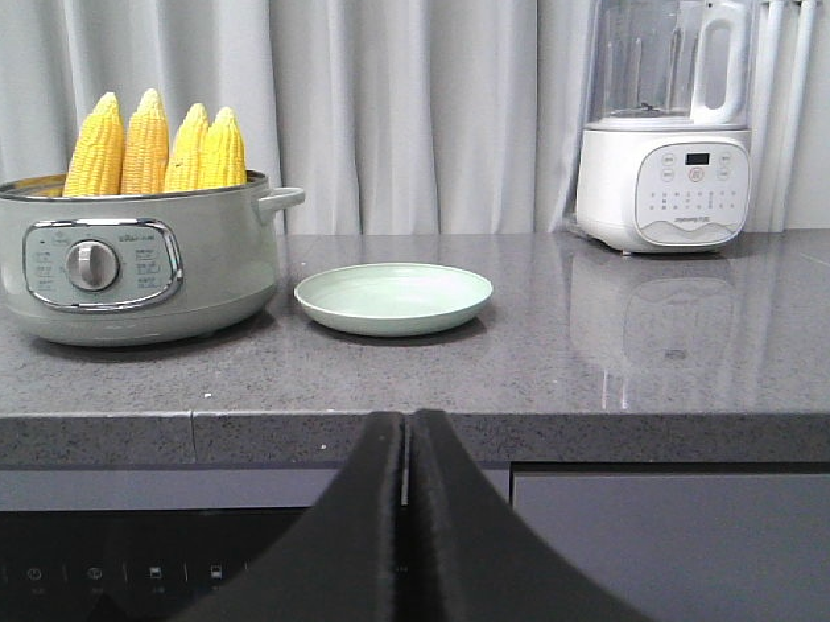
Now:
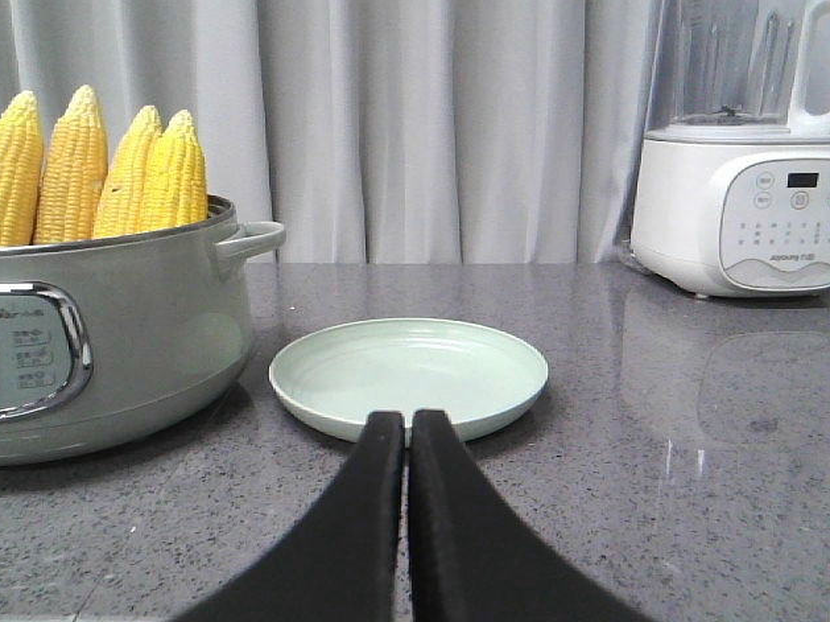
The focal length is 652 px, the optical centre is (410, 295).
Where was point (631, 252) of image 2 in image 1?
[576, 223]
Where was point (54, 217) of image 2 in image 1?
[134, 185]
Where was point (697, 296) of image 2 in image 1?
[623, 253]
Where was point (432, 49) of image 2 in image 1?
[412, 57]
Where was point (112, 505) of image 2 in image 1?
[198, 366]
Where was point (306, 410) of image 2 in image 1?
[325, 311]
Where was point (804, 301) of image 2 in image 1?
[705, 255]
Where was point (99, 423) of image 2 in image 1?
[186, 315]
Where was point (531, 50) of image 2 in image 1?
[493, 58]
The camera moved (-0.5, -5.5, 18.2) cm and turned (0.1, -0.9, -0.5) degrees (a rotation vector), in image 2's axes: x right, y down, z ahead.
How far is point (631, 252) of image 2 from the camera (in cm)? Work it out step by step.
In image 1: (576, 223)
Lens distortion: small
Corrected for the turn = (576, 223) rotated by (-0.1, 0.9, 0.5) degrees = (588, 225)
Shift in x = 588 − 631 = -43 px
Pixels from centre = 588 − 410 = 178 px
Depth = (focal length × move right − pixels from centre × move ahead) / shift = (652 × (-0.5) − 178 × 18.2) / (-43) = (-326 − 3239.6) / (-43) = -3565.6 / (-43) = 82.9 cm
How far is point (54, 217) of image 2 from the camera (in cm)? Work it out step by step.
In image 1: (134, 185)
Lens distortion: small
Corrected for the turn = (134, 185) rotated by (-0.1, 0.9, 0.5) degrees = (147, 185)
Shift in x = 147 − 54 = 93 px
Pixels from centre = 147 − 410 = -263 px
Depth = (focal length × move right − pixels from centre × move ahead) / shift = (652 × (-0.5) − (-263) × 18.2) / 93 = (-326 − (-4786.6)) / 93 = 4460.6 / 93 = 48.0 cm
